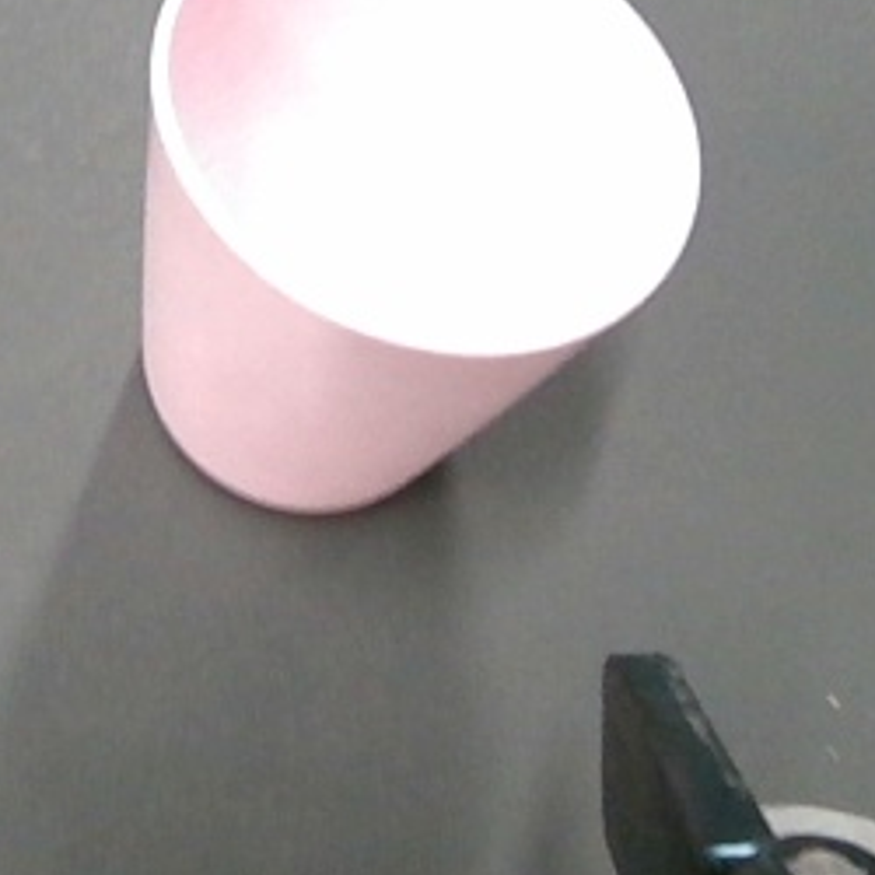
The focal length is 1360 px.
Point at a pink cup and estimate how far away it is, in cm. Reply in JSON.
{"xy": [421, 152], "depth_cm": 23.3}
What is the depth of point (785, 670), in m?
0.24
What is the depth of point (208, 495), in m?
0.23
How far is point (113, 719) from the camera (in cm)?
20.6
